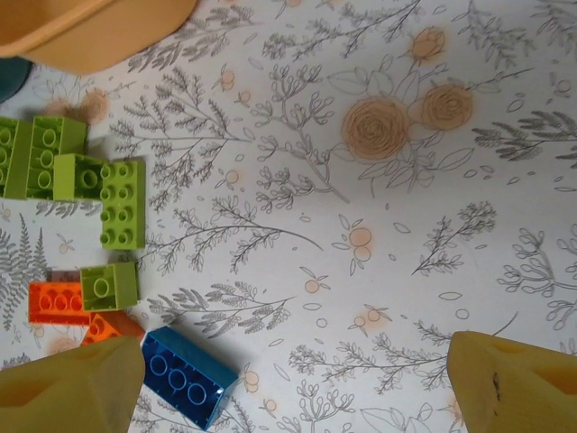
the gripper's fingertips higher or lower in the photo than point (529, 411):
Higher.
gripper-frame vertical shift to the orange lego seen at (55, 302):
It's 4 inches down in the gripper's frame.
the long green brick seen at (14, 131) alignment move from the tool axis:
Left by 9 inches, up by 1 inch.
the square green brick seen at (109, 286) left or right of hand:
Left.
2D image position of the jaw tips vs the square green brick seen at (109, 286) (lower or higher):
Lower.
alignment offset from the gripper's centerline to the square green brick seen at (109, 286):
Move 5 inches left and 3 inches down.
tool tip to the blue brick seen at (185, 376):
6 inches.
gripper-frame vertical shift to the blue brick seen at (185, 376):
Move 4 inches down.
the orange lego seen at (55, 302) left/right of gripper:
Left.
